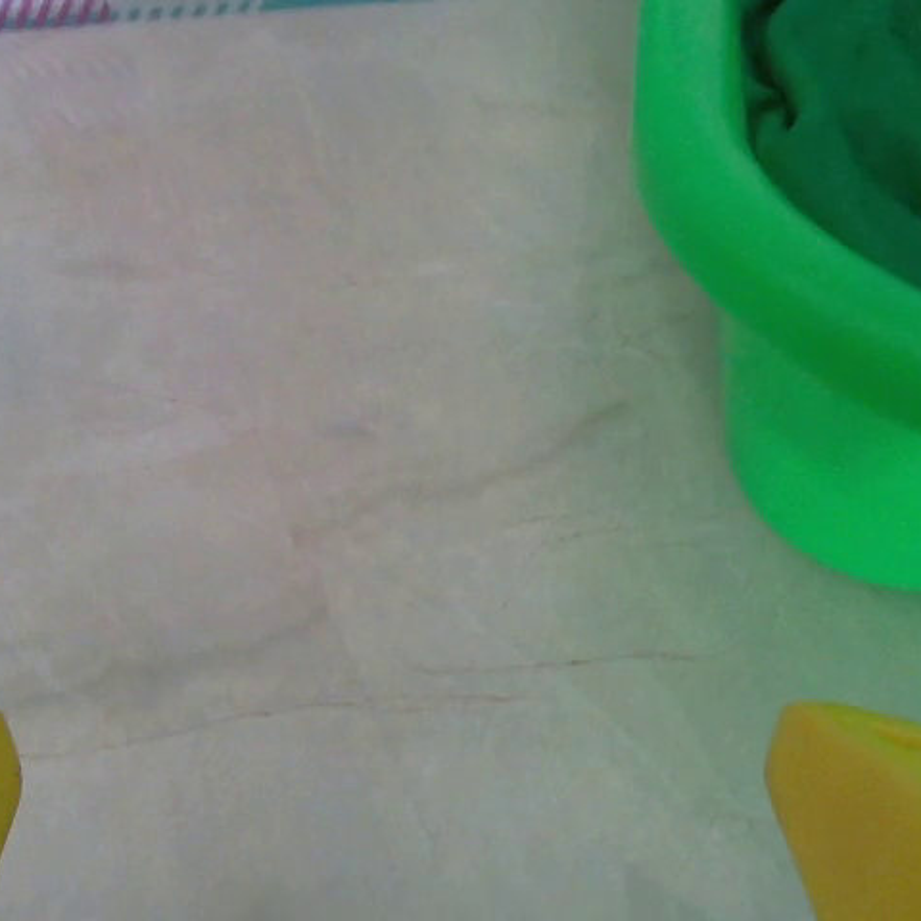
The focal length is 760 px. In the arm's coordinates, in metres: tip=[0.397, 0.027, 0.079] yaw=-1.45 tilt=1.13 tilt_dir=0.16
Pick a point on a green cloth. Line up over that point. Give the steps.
Green cloth: pixel (872, 94)
Where the gripper would land: (422, 855)
Error right in the image ≈ 0.149 m
Error up in the image ≈ 0.199 m
Image right, in the arm's axes = (cos(yaw), sin(yaw)) = (cos(-1.45), sin(-1.45)) = (0.121, -0.993)
Image up, in the arm's axes = (-sin(yaw), cos(yaw)) = (0.993, 0.121)
Move = error right * image right + error up * image up = 0.149 * (0.121, -0.993) + 0.199 * (0.993, 0.121) = (0.216, -0.124) m
New position = tip + move = (0.397, 0.027) + (0.216, -0.124) = (0.613, -0.097) m
Distance to move = sqrt(0.216^2 + (-0.124)^2) = 0.249 m
Lined up to begin with (within 0.02 m)? 0.249 >= 0.02, so no
